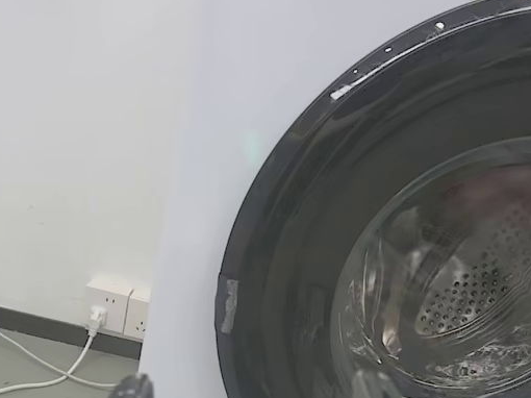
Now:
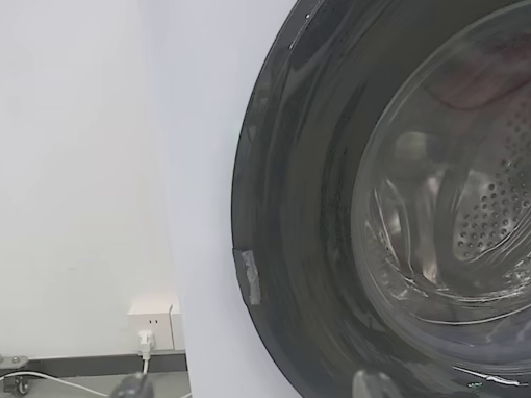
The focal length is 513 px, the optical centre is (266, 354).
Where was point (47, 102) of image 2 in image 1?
[68, 53]
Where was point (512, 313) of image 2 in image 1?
out of view
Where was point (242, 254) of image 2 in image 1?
[227, 282]
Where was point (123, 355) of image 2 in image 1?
[68, 324]
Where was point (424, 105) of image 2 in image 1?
[434, 196]
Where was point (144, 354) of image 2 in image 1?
[91, 330]
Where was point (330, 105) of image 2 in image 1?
[350, 171]
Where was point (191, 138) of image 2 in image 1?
[209, 155]
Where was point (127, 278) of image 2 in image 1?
[96, 250]
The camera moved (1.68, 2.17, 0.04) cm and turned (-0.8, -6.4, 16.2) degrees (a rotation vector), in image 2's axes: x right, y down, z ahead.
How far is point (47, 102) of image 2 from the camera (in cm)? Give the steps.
Same point in image 1: (68, 53)
Lens distortion: small
Without the rotation = (68, 53) rotated by (0.8, 6.4, -16.2) degrees = (56, 114)
Shift in y = 114 − 102 = 12 px
Pixels from centre = 114 − 354 = -240 px
Depth = (focal length × move down − pixels from centre × move ahead) / shift = (513 × 2.17 − (-240) × 0.04) / 12 = (1113.21 − (-9.6)) / 12 = 1122.81 / 12 = 93.6 cm
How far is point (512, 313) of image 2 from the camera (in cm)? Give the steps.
Same point in image 1: out of view, so can't triangulate
Depth ≈ 51.5 cm
